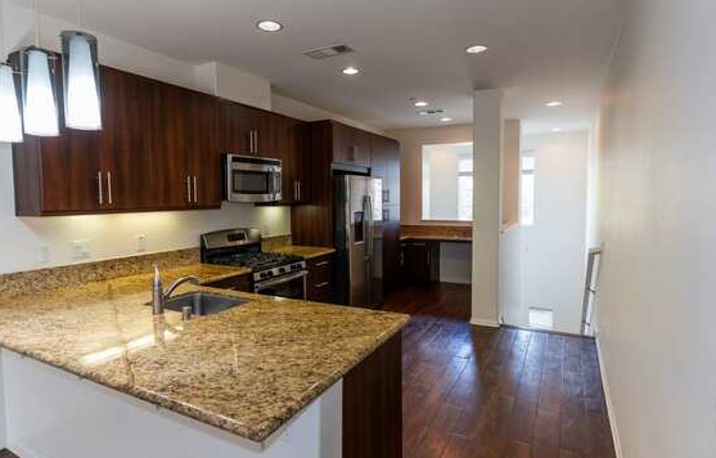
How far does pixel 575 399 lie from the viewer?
2969mm

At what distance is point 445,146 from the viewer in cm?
699

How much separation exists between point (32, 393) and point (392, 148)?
196 inches

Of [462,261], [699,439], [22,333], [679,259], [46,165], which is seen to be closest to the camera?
[699,439]

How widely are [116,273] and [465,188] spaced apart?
5.69m

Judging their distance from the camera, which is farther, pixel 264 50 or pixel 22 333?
pixel 264 50

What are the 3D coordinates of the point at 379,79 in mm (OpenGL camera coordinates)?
(215, 1482, -3956)

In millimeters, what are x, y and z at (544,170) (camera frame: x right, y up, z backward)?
(3521, 1110, -7658)

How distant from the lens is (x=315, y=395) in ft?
3.88

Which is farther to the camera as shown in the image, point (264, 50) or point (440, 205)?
point (440, 205)

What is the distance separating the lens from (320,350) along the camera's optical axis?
4.83 ft

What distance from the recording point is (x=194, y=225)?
138 inches

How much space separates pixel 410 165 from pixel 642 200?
5.31 m

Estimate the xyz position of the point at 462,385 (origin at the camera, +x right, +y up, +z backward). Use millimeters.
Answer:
(807, -1211, -3172)

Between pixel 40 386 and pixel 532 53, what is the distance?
4075 mm

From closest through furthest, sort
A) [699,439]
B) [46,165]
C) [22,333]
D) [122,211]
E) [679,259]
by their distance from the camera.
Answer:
[699,439] < [679,259] < [22,333] < [46,165] < [122,211]

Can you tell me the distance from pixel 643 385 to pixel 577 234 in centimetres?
646

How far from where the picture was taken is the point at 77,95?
1386 mm

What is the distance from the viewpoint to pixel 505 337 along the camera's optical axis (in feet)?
13.8

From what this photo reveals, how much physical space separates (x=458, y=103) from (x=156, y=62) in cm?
342

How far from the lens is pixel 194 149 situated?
309 cm

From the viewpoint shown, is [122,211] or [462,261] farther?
[462,261]

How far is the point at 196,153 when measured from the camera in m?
3.11
